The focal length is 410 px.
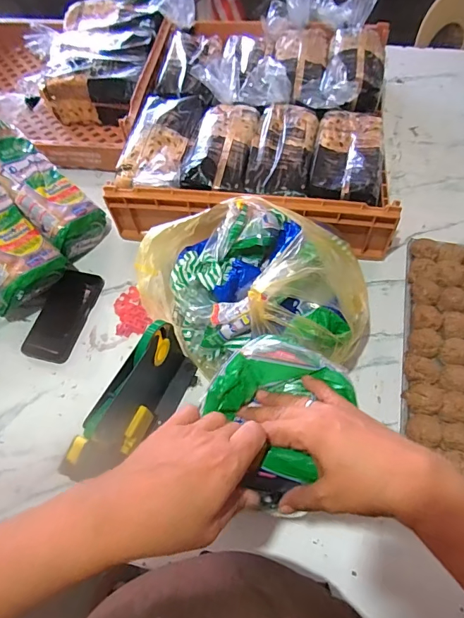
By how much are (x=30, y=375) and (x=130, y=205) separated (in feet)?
1.051

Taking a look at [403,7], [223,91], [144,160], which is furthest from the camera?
[403,7]

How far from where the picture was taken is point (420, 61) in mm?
1009

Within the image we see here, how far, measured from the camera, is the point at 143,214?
71.4 cm

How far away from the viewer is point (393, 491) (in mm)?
274

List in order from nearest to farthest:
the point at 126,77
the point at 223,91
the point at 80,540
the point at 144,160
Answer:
the point at 80,540, the point at 144,160, the point at 223,91, the point at 126,77

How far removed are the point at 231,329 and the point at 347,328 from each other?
0.151 metres

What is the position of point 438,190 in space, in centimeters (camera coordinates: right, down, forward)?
(39.7, -22.9, 79.1)

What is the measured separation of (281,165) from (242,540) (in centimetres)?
56.5

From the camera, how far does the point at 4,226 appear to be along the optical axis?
66.0cm

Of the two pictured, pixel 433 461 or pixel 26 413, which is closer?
pixel 433 461

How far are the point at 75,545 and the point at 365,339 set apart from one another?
514mm

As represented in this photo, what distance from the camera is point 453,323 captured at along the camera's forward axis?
0.637m

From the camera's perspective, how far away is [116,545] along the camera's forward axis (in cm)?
25.3

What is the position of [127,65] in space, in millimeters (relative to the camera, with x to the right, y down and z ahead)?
(-223, -524, 880)

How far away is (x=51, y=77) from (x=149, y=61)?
8.38 inches

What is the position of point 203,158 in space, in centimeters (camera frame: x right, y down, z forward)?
(-4.8, -25.1, 68.4)

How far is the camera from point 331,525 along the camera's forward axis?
0.525m

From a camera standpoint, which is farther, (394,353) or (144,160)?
(144,160)

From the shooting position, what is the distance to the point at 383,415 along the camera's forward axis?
0.590 m

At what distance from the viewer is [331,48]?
86.8 cm

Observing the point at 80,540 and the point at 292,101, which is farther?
the point at 292,101

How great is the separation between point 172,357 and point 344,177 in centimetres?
39.0
